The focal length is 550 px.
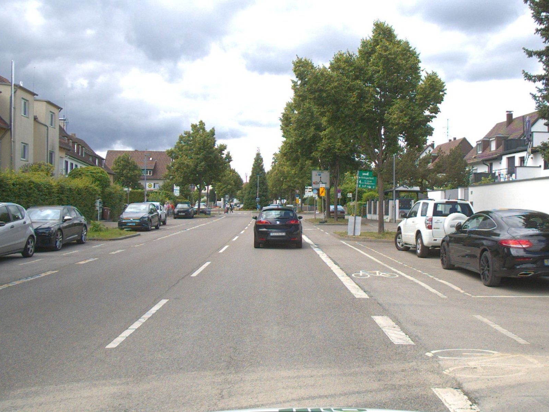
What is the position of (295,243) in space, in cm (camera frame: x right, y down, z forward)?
(75, 125, 1921)

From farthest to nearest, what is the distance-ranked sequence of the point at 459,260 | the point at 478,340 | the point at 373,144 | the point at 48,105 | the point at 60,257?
the point at 48,105 → the point at 373,144 → the point at 60,257 → the point at 459,260 → the point at 478,340

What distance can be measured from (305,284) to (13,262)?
29.2 feet

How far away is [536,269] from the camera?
946cm

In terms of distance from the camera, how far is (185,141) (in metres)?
69.1

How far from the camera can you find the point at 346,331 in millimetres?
6766

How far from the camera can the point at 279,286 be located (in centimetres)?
1045

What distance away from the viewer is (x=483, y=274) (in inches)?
454

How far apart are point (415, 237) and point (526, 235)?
7.33m

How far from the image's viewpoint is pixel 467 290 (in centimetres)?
977

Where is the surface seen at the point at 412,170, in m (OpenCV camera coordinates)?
(9.95, -2.44, 39.66)

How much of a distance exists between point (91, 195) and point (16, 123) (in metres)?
6.29

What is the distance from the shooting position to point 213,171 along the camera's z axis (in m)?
69.8

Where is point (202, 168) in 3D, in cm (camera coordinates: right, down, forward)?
(-864, -438, 6723)

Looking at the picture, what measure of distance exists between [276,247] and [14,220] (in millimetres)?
8586

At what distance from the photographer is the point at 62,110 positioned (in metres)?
43.5

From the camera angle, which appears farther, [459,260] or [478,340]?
[459,260]

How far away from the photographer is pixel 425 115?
76.7 feet

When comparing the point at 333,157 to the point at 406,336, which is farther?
the point at 333,157

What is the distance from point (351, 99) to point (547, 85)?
305 inches

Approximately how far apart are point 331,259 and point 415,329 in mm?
8843

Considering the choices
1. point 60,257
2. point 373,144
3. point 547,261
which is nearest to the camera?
point 547,261

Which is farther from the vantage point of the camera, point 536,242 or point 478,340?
point 536,242
